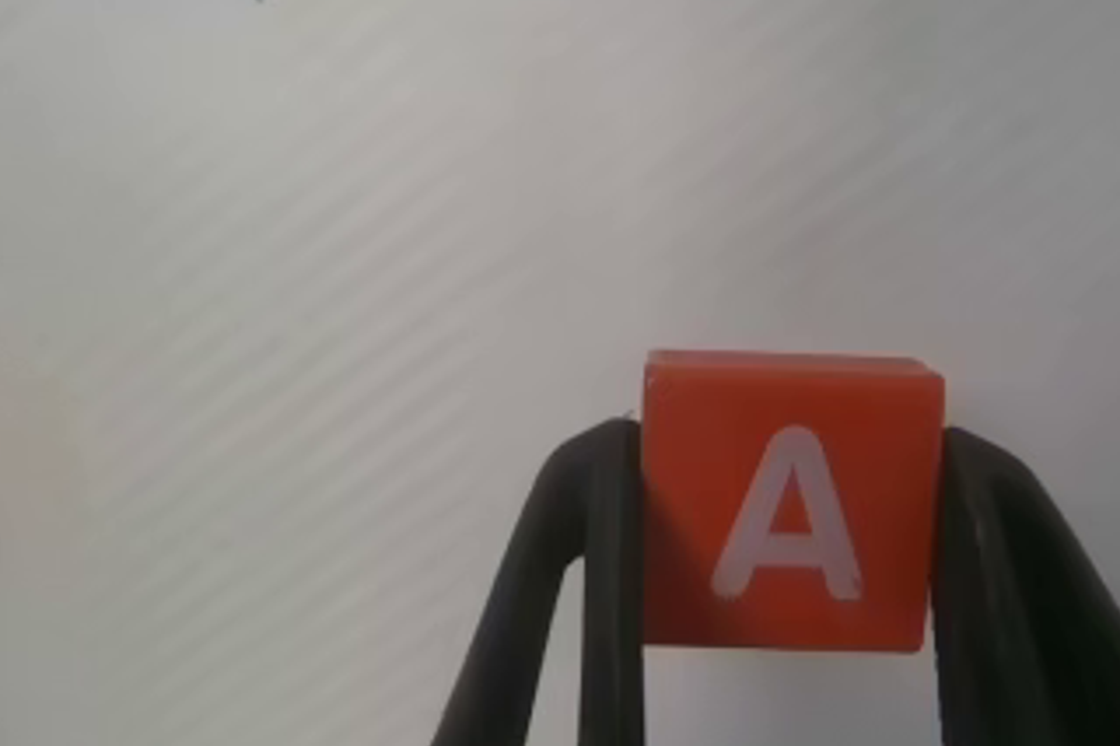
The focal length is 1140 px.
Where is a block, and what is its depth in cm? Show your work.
Location: (789, 446)
Endpoints: (785, 646), (794, 355)
Apparent span = sqrt((794 - 785)^2 + (646 - 355)^2) = 291 px
True span ≈ 3.0 cm
Depth = focal length * true span / apparent span = 1140 * 3.0 / 291 = 11.8 cm
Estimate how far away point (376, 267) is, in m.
0.16
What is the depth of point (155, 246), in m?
0.16
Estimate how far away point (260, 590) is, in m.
0.17
